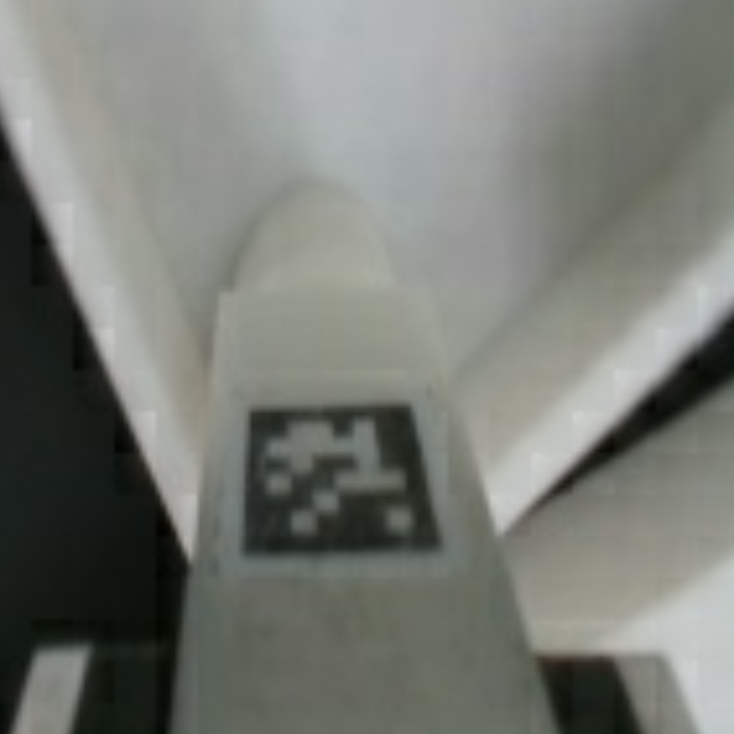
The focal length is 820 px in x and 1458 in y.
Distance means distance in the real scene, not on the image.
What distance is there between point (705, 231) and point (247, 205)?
0.076 metres

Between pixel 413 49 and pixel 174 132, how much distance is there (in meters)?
0.043

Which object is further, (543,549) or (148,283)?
(543,549)

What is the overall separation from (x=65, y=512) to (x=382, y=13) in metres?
0.081

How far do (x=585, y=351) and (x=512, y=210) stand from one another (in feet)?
0.073

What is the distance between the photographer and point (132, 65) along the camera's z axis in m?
0.140

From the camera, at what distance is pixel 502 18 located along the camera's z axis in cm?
14.5

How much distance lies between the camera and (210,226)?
147 mm

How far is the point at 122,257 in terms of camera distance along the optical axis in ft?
0.418

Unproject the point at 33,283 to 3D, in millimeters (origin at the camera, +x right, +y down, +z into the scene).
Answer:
(-62, -9, 148)

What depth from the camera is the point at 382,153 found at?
0.148 meters

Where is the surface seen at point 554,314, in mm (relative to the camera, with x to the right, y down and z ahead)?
(33, -5, 150)

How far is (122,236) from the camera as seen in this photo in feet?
0.429

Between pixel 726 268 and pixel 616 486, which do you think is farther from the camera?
pixel 616 486

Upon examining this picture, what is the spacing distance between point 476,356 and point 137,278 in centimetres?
6.4

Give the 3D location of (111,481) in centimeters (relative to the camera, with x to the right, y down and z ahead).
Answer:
(-5.0, 1.3, 15.7)

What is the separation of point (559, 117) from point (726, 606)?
0.053m

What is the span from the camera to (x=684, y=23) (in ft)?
0.488

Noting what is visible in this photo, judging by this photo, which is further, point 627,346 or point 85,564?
point 85,564

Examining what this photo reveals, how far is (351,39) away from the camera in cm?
14.3

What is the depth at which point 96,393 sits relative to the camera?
15.3 centimetres
